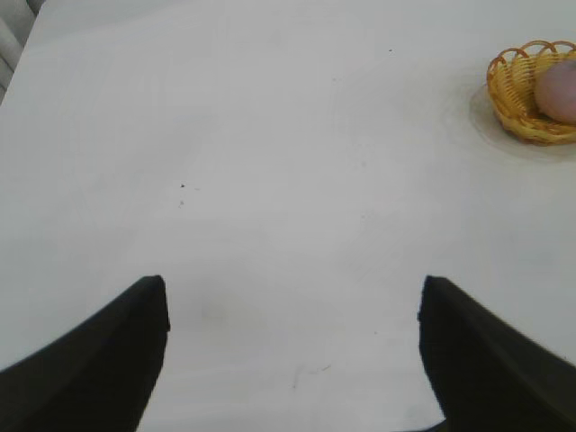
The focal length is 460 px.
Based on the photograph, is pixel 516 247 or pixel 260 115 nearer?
pixel 516 247

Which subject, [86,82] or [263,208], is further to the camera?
[86,82]

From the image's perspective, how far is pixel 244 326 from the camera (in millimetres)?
346

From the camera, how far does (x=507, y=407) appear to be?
0.259 feet

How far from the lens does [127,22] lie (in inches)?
22.62

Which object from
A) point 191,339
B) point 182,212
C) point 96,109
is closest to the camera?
point 191,339

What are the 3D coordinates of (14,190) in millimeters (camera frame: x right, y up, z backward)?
(-254, 13, -426)

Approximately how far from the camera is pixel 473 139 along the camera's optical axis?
44.8 centimetres

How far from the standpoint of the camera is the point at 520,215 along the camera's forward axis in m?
0.395

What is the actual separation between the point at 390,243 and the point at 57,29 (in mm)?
482

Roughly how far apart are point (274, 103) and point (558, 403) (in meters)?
0.441

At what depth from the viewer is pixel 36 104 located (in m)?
0.492

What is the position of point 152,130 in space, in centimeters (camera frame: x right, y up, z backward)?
(-14.1, 7.3, -46.6)

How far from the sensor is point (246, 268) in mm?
373

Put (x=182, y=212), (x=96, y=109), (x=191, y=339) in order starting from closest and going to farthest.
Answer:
(x=191, y=339), (x=182, y=212), (x=96, y=109)

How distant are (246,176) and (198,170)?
46mm

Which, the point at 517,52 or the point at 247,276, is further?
the point at 517,52

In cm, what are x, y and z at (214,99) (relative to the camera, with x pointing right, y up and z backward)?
(-8.3, 11.0, -49.0)

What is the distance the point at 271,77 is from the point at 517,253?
302mm

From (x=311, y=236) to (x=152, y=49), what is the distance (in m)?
0.312

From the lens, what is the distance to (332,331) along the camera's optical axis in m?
0.341

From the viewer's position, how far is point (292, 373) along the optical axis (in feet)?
1.066

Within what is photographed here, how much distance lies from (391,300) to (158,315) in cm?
26.5
